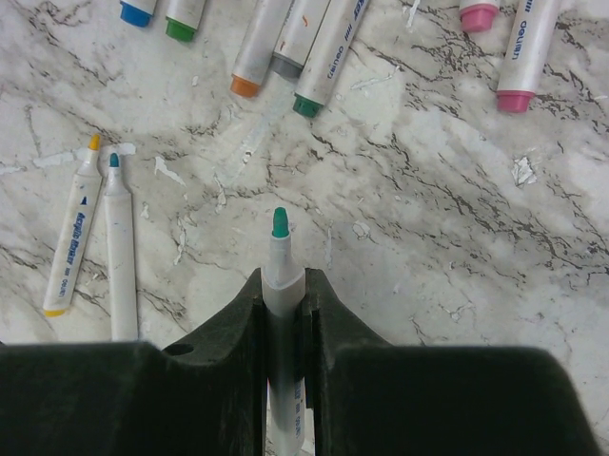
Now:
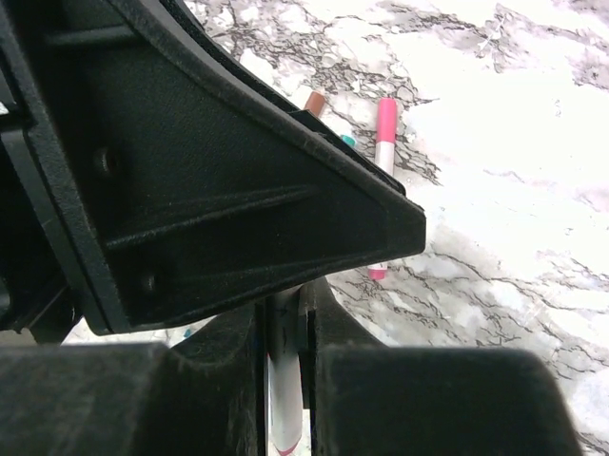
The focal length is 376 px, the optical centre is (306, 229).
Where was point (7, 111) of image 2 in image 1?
out of view
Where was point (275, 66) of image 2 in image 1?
out of view
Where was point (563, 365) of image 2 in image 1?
out of view
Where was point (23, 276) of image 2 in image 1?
moved
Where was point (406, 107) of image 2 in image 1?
out of view
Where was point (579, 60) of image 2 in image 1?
out of view
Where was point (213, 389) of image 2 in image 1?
on the gripper
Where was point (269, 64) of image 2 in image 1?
out of view
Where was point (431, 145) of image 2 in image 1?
out of view
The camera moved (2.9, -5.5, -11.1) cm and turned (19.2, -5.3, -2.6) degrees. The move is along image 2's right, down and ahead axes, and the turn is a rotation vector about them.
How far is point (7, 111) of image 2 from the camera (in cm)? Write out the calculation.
Match in image 1: out of view, so can't triangulate
Depth ≈ 6.4 cm
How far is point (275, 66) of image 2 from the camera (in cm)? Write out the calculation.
Match in image 1: out of view, so can't triangulate
Depth ≈ 29.0 cm
